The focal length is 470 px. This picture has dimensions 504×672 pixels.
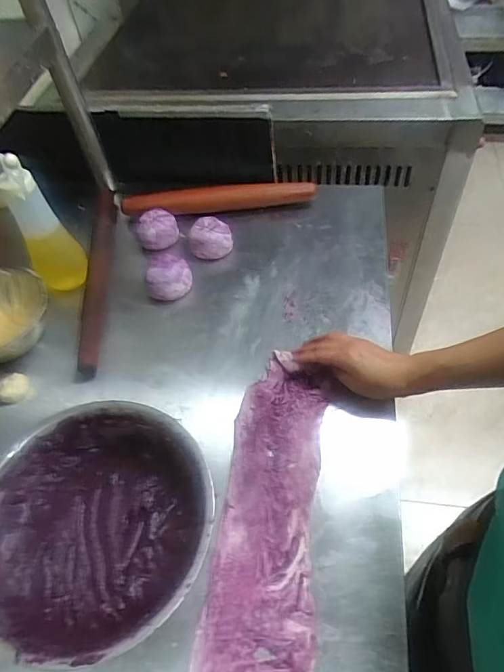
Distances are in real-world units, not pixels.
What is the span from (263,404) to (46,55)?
25.39 inches

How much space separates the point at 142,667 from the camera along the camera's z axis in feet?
1.502

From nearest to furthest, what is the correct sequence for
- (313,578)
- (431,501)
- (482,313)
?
1. (313,578)
2. (431,501)
3. (482,313)

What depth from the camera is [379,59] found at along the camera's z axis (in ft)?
3.309

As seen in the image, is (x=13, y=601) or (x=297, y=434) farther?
(x=297, y=434)

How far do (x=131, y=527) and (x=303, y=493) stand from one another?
0.199m

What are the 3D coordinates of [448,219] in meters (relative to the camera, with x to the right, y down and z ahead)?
(0.430, -0.255, 1.023)

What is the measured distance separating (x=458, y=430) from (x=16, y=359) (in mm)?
1231

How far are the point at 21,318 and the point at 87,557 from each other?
1.367 feet

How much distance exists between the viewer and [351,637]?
1.512ft

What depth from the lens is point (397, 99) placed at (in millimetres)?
883

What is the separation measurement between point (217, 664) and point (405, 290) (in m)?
0.965

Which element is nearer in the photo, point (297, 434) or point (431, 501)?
point (297, 434)

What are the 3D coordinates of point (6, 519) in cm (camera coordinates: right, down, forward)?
(-27.7, 20.6, 52.6)

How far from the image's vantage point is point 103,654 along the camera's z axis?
40.1cm

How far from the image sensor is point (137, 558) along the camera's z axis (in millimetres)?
511

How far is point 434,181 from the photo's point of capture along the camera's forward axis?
94.2 cm

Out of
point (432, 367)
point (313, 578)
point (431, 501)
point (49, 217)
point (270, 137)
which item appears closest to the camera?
point (313, 578)

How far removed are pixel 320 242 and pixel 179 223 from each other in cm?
24.9

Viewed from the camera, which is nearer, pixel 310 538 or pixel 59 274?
pixel 310 538

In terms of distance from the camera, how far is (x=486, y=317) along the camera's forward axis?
191.8 cm

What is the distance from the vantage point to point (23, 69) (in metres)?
0.653

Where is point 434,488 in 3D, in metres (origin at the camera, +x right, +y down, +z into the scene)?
(0.548, 0.457, 1.402)
